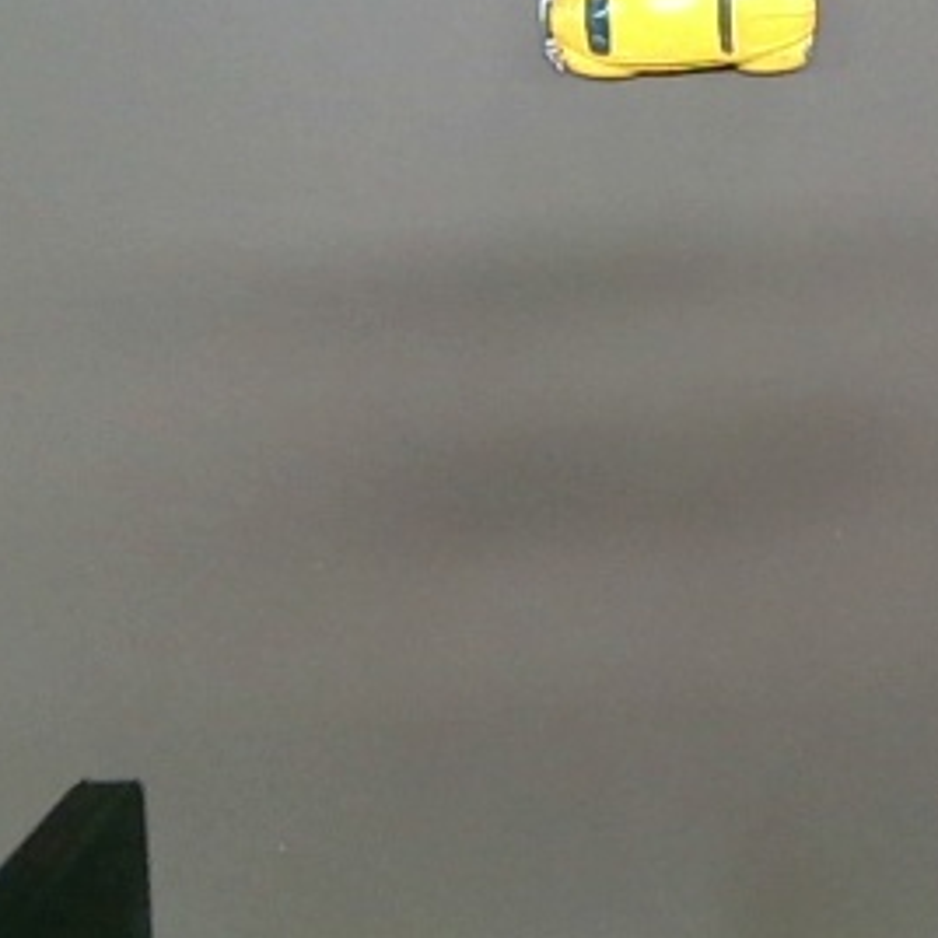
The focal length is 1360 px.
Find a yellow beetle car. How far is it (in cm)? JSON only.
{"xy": [621, 19], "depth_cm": 52.5}
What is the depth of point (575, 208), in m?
0.58
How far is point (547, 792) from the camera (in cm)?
64.9
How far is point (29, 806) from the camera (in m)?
0.65
